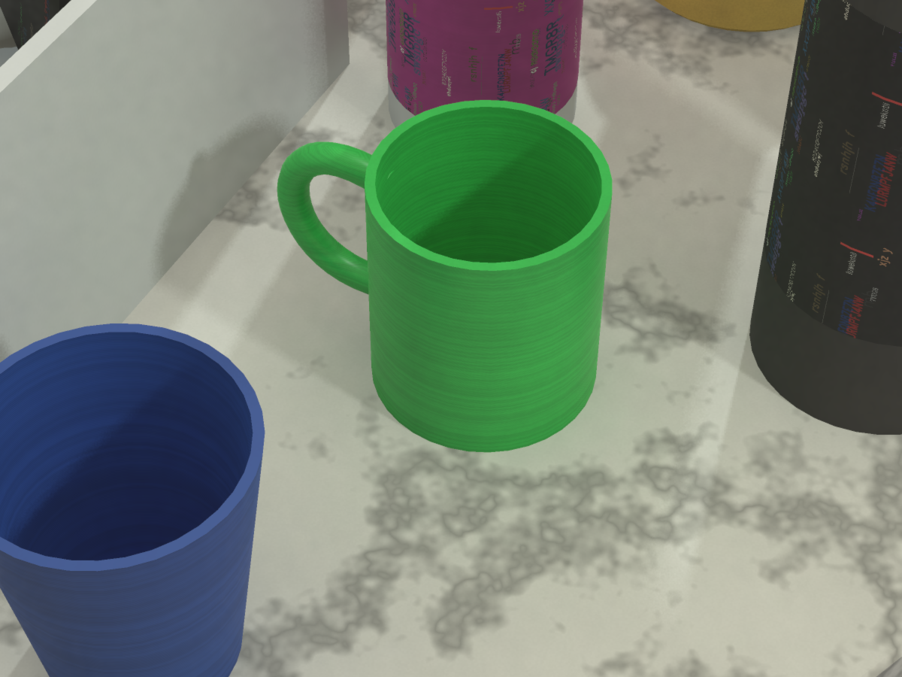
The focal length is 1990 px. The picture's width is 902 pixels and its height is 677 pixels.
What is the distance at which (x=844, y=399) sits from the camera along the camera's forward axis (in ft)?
1.959

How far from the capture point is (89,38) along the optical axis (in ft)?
1.826

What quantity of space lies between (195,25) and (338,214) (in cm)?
9.0

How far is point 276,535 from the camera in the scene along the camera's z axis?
578 millimetres

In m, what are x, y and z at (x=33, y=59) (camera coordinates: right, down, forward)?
(-0.112, -0.075, 0.536)

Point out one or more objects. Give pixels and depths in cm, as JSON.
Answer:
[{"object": "mug", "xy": [462, 317], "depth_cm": 55.7}]

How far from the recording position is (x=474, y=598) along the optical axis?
564mm

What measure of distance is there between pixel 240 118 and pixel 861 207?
21.8 cm

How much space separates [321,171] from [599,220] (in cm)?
8.9

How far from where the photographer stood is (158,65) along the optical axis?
23.49 inches

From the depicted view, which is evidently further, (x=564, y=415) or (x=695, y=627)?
(x=564, y=415)

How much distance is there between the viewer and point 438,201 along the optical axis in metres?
0.610

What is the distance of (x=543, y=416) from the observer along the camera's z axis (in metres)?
0.594

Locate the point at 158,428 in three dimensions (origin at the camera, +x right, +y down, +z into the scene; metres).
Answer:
(-0.079, 0.024, 0.535)

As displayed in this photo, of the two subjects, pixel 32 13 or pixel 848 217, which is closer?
pixel 848 217

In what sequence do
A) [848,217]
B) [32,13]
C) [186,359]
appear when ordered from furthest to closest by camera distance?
[32,13], [848,217], [186,359]

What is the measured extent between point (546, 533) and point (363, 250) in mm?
128

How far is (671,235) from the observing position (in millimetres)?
662
